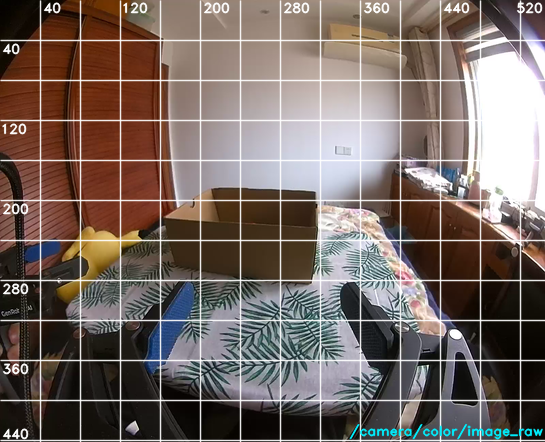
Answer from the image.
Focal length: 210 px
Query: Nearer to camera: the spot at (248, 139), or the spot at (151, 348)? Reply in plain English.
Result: Out of the spot at (248, 139) and the spot at (151, 348), closest to the camera is the spot at (151, 348).
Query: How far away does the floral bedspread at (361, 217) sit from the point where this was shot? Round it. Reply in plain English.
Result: Measured from the camera, the floral bedspread at (361, 217) is 133 centimeters away.
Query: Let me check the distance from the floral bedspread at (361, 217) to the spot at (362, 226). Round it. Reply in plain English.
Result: Between the floral bedspread at (361, 217) and the spot at (362, 226), the distance is 13 centimeters.
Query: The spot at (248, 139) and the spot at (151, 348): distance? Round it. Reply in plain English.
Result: The direct distance between the spot at (248, 139) and the spot at (151, 348) works out to 222 centimeters.
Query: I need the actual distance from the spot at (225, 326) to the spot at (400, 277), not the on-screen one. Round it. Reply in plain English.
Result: The direct distance between the spot at (225, 326) and the spot at (400, 277) works out to 79 centimeters.
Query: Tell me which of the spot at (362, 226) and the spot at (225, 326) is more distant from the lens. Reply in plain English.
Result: As for the spot at (362, 226) and the spot at (225, 326), the farther away is the spot at (362, 226).
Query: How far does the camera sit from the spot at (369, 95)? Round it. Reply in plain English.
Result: The spot at (369, 95) appears at a camera distance of 167 centimeters.
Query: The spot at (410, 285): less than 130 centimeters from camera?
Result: Yes.
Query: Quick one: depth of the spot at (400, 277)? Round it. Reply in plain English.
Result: Measured from the camera, the spot at (400, 277) is 76 centimeters away.
